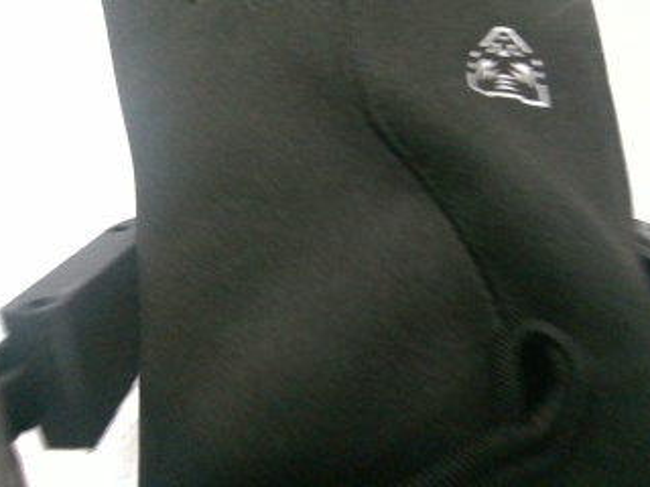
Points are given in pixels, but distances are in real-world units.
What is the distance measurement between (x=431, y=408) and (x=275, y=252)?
37mm

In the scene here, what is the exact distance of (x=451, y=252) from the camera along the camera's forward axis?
74 mm

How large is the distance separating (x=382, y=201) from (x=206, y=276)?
0.03 meters

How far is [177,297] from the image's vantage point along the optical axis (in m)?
0.08

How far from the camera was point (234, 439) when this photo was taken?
0.07 metres

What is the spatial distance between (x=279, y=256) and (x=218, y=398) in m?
0.03

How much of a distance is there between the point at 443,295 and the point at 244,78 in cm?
5.2

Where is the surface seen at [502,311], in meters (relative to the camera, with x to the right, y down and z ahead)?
(0.030, 0.012, 0.073)

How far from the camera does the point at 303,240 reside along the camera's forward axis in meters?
0.08

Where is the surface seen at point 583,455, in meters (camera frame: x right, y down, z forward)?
(0.042, 0.034, 0.068)

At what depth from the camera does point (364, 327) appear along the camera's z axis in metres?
0.07

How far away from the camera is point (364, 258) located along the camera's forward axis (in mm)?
75

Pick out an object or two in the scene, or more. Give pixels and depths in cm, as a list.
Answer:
- glove [330,203]: 7.8 cm

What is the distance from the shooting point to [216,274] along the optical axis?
0.248 feet

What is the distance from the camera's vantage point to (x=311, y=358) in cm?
7.3
